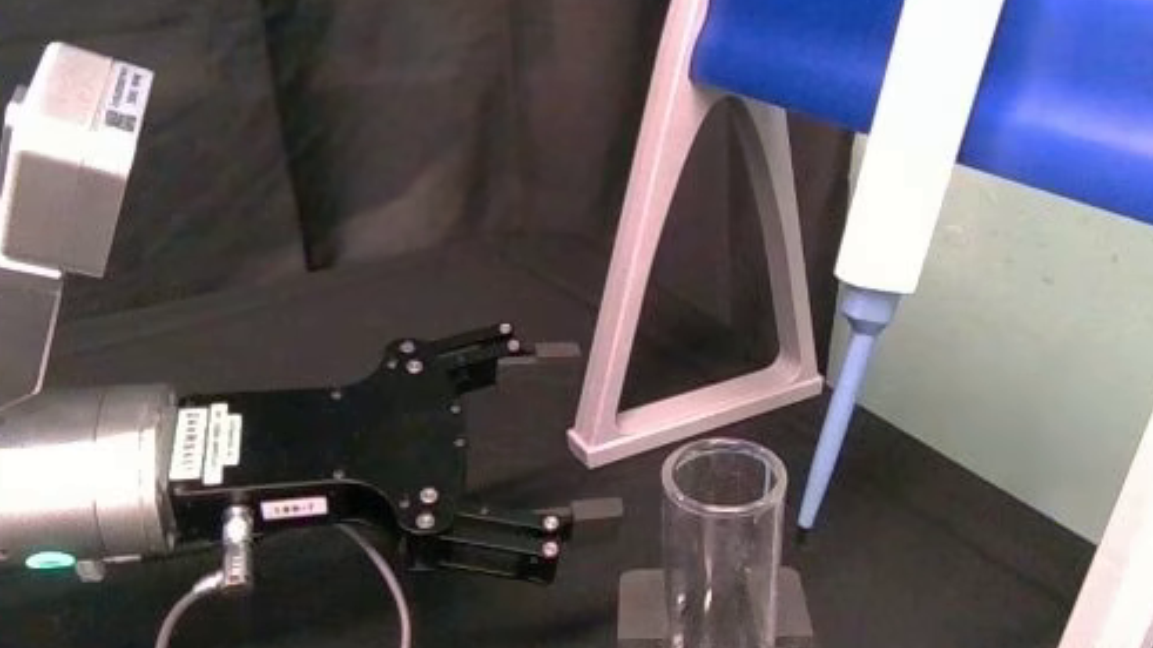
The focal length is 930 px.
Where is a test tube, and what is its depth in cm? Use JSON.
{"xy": [722, 482], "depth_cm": 14.2}
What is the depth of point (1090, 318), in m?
0.745
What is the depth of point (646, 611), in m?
0.147
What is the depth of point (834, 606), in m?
0.412
